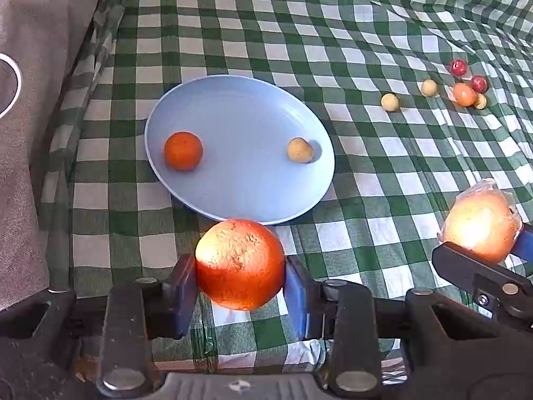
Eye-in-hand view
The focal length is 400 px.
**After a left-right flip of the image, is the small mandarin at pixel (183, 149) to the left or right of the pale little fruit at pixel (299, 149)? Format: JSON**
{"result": "right"}

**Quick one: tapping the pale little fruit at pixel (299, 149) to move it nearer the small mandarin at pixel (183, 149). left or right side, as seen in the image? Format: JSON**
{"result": "right"}

